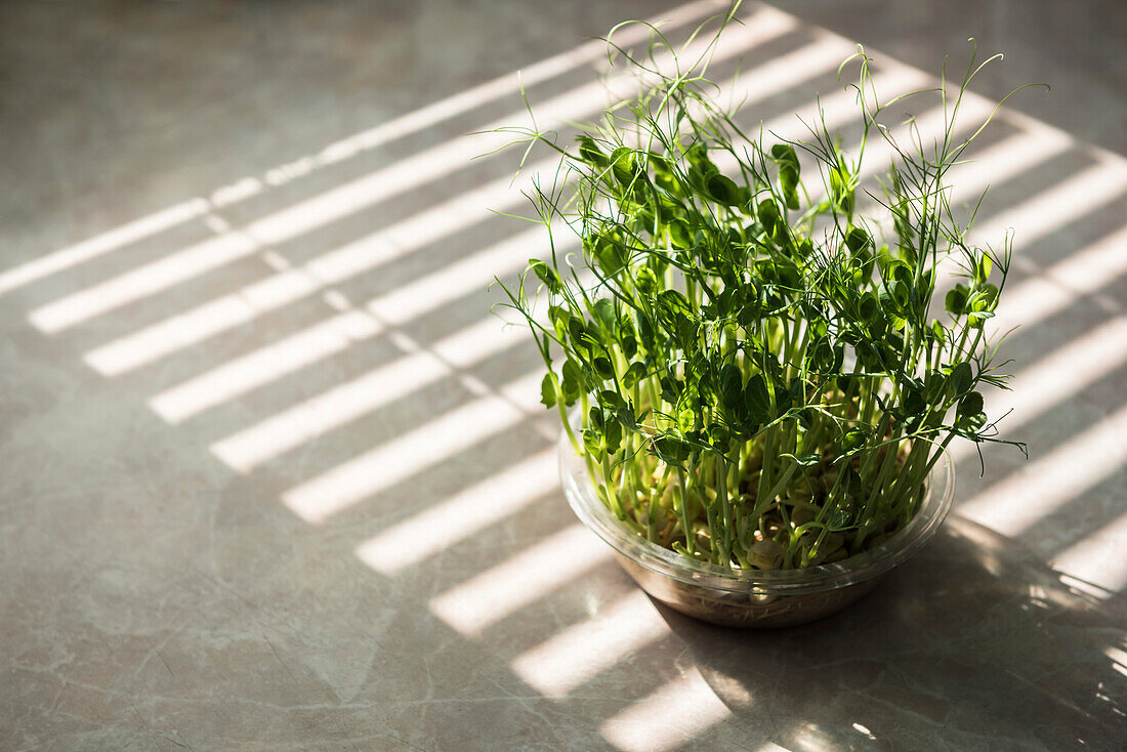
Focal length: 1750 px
the transparent plastic bowl z distance from camera - 59.0cm
